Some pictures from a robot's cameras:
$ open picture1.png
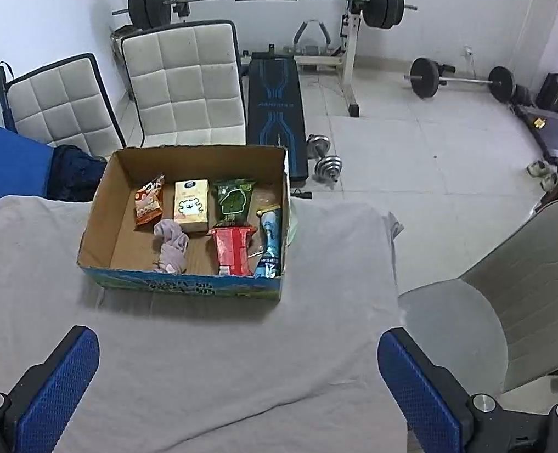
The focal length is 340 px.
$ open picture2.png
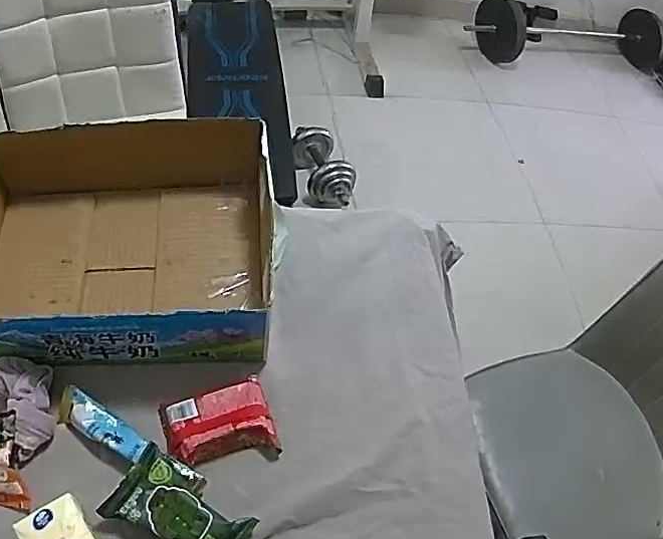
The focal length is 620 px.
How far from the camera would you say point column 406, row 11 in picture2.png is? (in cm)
about 241.7 cm
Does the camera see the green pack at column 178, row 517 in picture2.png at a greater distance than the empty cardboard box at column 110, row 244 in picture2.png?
no
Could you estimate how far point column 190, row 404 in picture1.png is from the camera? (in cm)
about 45.1 cm
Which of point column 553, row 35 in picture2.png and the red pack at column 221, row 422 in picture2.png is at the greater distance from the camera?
point column 553, row 35 in picture2.png
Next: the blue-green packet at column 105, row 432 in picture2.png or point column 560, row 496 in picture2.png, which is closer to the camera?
the blue-green packet at column 105, row 432 in picture2.png
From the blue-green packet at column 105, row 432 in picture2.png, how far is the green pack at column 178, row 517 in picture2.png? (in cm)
about 10.9 cm
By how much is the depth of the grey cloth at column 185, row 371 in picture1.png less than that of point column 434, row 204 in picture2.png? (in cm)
128.8 cm
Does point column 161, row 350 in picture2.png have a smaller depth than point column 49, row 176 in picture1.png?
yes
